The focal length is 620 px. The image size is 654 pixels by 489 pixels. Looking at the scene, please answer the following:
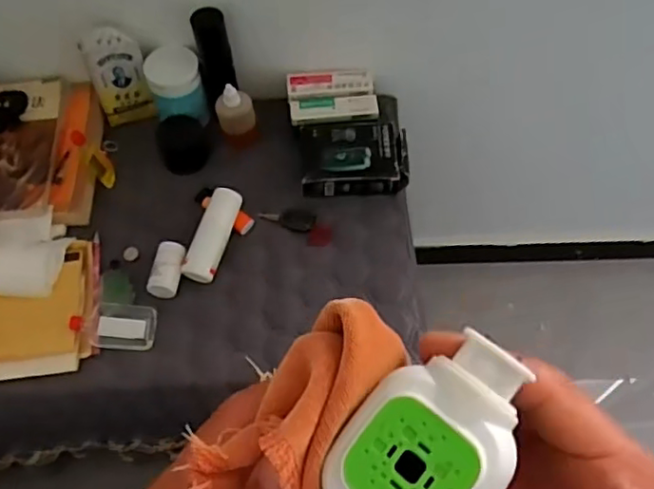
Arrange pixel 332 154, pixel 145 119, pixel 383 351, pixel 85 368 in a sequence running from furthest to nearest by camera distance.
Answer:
pixel 145 119, pixel 332 154, pixel 85 368, pixel 383 351

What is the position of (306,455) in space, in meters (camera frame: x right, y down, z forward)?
(-0.007, 0.070, 0.204)

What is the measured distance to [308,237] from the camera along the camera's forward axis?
76.9 centimetres

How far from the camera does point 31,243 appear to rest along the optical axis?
73.1 cm

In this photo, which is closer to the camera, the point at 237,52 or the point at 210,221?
the point at 210,221

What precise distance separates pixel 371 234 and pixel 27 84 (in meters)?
0.51

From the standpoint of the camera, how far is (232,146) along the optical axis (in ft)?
2.77

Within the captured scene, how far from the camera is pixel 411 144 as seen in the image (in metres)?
1.23

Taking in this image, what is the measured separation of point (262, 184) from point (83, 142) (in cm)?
22.5

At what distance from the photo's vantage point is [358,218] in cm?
77.5

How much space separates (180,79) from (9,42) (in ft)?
1.22

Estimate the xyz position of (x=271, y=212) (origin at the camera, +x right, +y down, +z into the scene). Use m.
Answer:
(-0.071, -0.041, 0.794)

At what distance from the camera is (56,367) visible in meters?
0.68

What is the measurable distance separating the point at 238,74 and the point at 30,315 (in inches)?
15.70

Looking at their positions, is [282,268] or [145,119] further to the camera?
[145,119]

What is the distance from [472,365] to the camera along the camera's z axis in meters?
0.21

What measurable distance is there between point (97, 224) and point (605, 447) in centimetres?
70.2

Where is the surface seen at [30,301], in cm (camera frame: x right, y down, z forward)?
(-33.8, 6.5, 70.8)

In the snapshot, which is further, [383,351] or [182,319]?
[182,319]

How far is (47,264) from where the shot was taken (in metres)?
0.73

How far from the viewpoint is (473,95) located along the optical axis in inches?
45.85

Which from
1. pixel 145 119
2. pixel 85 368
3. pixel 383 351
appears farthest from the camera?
pixel 145 119
